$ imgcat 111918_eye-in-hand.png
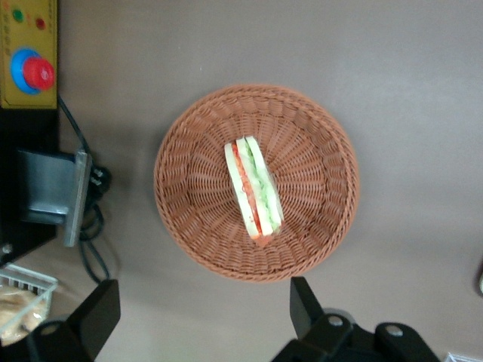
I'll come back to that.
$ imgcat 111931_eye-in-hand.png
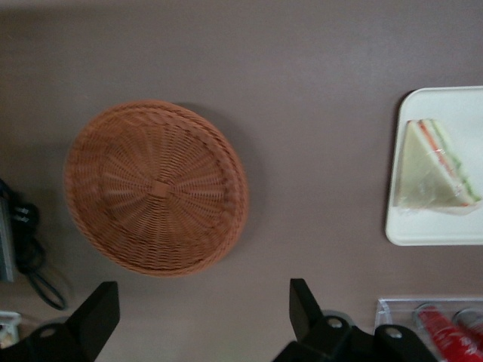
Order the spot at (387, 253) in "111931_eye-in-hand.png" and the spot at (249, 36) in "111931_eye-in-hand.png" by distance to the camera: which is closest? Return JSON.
{"value": "spot at (249, 36) in \"111931_eye-in-hand.png\""}
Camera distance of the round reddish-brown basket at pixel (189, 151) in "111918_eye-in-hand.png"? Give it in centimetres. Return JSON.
{"value_cm": 45.3}
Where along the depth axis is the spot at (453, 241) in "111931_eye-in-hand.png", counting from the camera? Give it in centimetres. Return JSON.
{"value_cm": 51.7}
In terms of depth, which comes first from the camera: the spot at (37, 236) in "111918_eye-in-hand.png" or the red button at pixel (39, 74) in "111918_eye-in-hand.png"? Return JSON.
{"value": "red button at pixel (39, 74) in \"111918_eye-in-hand.png\""}
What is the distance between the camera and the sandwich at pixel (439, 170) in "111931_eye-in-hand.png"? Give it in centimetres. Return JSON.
{"value_cm": 47.7}
